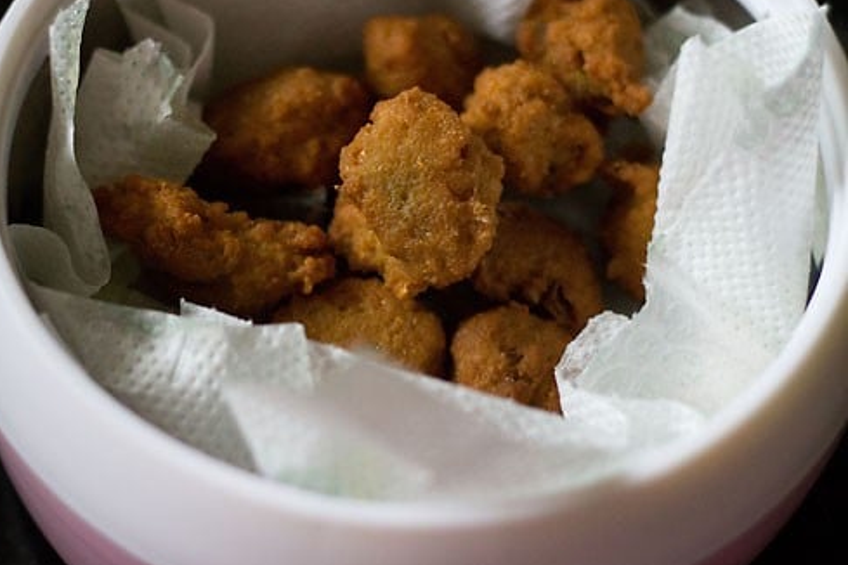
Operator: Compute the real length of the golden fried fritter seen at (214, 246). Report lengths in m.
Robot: 0.052
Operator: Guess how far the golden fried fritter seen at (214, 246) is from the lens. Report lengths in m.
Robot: 0.484
